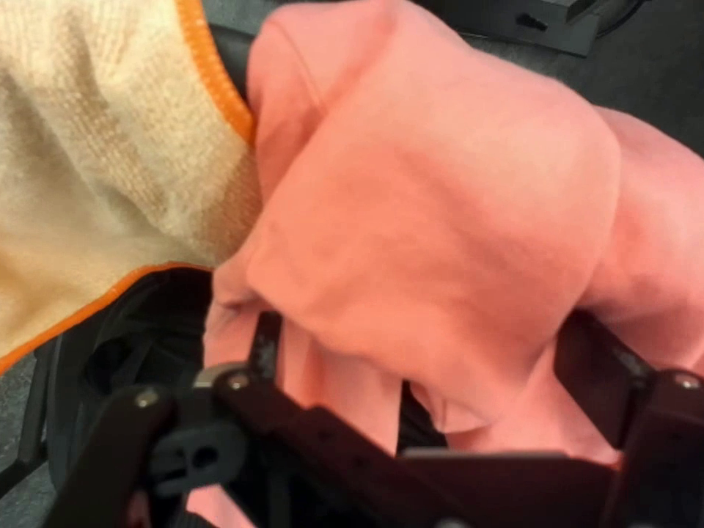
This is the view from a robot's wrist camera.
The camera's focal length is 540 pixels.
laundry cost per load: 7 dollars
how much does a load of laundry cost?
a load of laundry costs 7 dollars.
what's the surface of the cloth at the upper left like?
it looks fuzzy and nubbly, like terry or microfiber.
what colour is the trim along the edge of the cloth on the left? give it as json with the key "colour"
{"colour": "orange"}
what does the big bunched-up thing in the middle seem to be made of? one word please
fabric
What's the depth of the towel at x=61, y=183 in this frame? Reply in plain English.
Roughly 6.5 inches.
